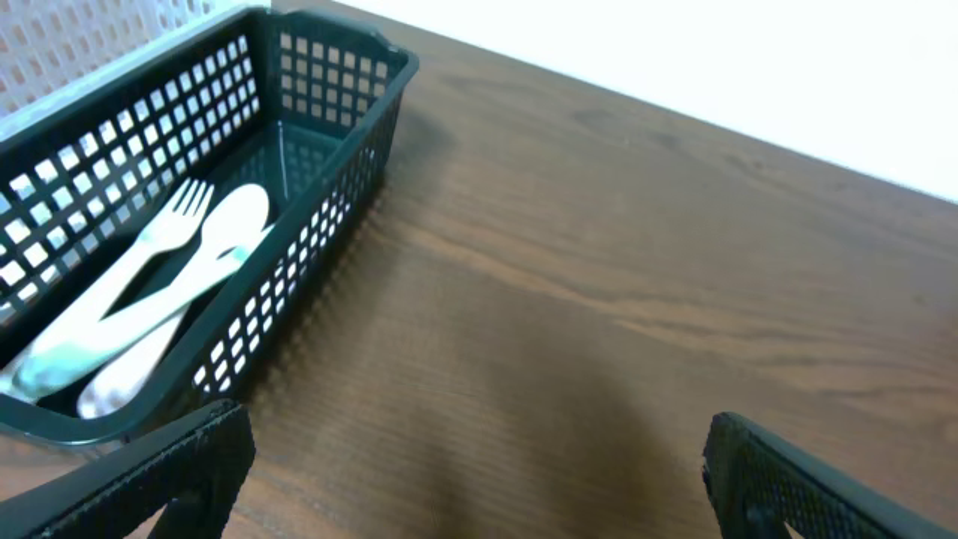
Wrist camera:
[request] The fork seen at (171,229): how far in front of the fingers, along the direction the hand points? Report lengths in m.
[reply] 0.194 m.
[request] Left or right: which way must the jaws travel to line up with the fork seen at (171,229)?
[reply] Left.
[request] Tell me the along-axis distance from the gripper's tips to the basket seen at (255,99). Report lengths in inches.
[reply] 11.9 in.
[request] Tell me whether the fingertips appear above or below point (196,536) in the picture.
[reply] Above.
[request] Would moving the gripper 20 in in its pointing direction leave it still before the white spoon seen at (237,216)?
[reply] No.
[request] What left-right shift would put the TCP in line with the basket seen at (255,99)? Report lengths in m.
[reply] Left: 0.164 m.
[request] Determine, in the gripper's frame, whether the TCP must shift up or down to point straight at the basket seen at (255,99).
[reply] Up.
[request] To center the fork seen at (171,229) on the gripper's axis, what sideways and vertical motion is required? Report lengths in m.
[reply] Left: 0.180 m / down: 0.027 m.
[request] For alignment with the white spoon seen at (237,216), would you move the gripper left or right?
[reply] Left.
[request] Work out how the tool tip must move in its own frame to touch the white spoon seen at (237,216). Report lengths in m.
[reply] Left: 0.147 m / down: 0.024 m / forward: 0.210 m.
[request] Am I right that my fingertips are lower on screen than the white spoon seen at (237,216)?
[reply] Yes.
